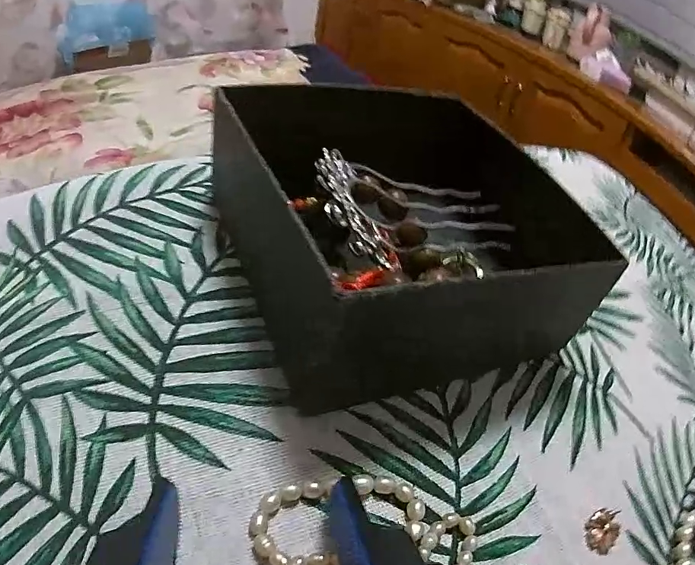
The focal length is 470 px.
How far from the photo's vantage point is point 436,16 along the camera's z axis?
1.501 m

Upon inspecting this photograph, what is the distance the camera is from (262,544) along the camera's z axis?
0.353 ft

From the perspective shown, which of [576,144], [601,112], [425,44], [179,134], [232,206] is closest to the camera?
[232,206]

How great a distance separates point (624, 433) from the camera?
0.175 meters

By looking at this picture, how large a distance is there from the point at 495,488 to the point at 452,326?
58mm

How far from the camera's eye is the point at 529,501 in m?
0.141

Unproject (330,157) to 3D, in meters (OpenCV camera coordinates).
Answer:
(-0.005, -0.052, 0.190)

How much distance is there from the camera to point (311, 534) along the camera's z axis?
11.7cm

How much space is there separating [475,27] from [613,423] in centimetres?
157.4

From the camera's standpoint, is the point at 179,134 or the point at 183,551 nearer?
the point at 183,551

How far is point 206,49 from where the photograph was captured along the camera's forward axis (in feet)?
5.978

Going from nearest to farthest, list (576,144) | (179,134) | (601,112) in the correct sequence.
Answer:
(179,134) < (601,112) < (576,144)

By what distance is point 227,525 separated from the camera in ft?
0.369

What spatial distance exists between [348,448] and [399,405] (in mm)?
26

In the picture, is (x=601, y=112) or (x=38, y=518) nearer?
(x=38, y=518)

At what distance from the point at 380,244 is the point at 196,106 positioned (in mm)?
938

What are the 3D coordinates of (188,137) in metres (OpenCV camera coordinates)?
(-0.292, -0.291, 0.844)

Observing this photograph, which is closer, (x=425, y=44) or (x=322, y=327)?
(x=322, y=327)

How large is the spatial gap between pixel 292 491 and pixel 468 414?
2.84 inches

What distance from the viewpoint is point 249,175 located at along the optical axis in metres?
0.152

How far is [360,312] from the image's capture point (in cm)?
11.1

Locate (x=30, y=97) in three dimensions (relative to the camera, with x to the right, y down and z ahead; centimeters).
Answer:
(-73.3, -50.2, 89.8)

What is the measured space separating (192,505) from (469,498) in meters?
0.087
